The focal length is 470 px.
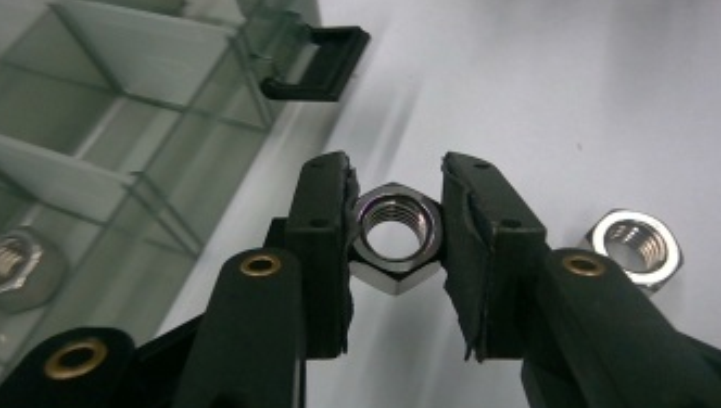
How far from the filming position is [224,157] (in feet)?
0.446

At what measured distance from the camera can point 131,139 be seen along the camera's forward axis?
0.546 feet

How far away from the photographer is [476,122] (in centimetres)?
15.7

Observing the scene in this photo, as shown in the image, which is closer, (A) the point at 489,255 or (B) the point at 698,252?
(A) the point at 489,255

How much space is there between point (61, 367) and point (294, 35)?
111 mm

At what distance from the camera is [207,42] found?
0.133m

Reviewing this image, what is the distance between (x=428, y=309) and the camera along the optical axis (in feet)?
0.416

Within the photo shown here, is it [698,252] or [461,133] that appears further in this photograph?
[461,133]

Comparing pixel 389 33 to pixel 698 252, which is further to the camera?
pixel 389 33

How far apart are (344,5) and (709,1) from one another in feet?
0.453

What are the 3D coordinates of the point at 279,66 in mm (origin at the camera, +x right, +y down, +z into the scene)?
(-23, -40, 137)

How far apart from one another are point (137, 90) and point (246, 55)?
0.216 ft

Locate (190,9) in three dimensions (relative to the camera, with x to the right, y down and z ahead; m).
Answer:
(-0.070, -0.080, 0.195)

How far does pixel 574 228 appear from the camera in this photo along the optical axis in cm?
13.4

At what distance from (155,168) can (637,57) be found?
0.160 m

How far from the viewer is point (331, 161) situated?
0.100 metres

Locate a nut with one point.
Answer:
[398, 237]

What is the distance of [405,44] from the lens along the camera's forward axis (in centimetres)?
17.9
